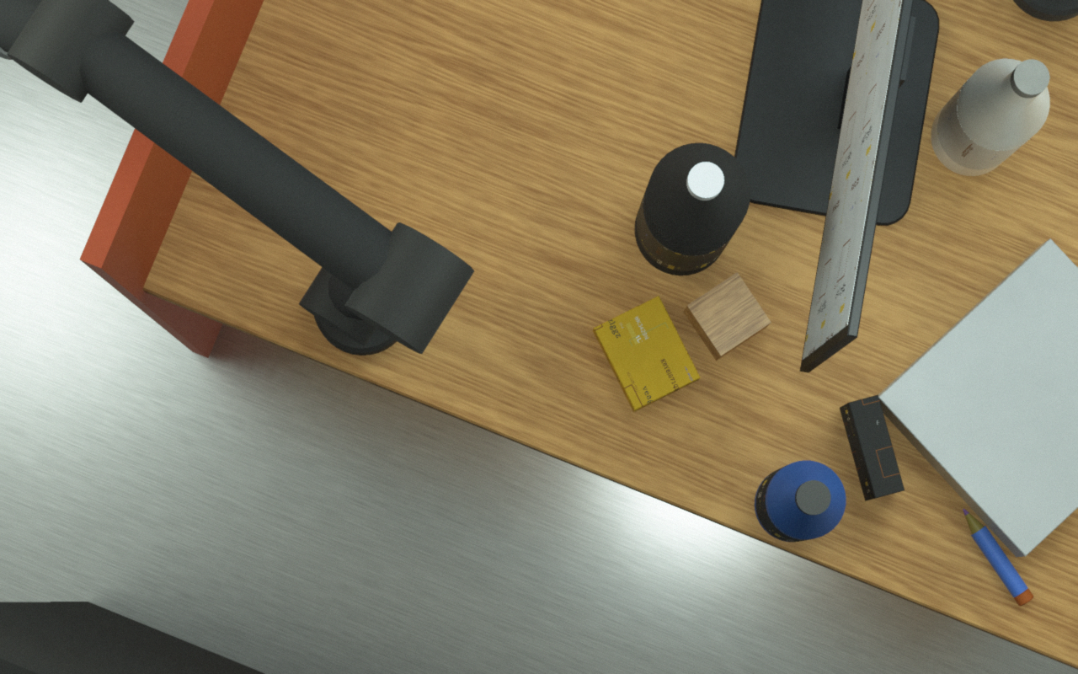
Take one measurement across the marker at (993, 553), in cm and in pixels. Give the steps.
Actual size ≈ 10.3 cm
Edge pixels: (963, 509), (1027, 602)
Apparent size = √((1027 - 963)² + (602 - 509)²) = 113 px
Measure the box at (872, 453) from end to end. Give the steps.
Actual size ≈ 8.9 cm
Edge pixels: (858, 400), (884, 495)
Apparent size = √((884 - 858)² + (495 - 400)²) = 98 px
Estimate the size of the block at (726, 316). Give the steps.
Actual size ≈ 6.0 cm
Edge pixels: (699, 334), (754, 298)
Apparent size = √((754 - 699)² + (334 - 298)²) = 66 px
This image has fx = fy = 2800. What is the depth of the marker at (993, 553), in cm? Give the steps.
Depth = focal length × actual size / apparent size = 2800 × 10.3 / 113 = 255.2 cm
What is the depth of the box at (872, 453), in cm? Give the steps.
Depth = focal length × actual size / apparent size = 2800 × 8.9 / 98 = 254.3 cm
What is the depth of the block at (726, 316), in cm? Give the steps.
Depth = focal length × actual size / apparent size = 2800 × 6.0 / 66 = 254.5 cm
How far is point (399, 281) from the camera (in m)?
2.090
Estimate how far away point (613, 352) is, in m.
2.590
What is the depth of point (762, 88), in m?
2.633
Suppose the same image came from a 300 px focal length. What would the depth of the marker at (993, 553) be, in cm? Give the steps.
Depth = focal length × actual size / apparent size = 300 × 10.3 / 113 = 27.3 cm
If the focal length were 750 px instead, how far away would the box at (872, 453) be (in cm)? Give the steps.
Depth = focal length × actual size / apparent size = 750 × 8.9 / 98 = 68.1 cm
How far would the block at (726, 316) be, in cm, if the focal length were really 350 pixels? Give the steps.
Depth = focal length × actual size / apparent size = 350 × 6.0 / 66 = 31.8 cm
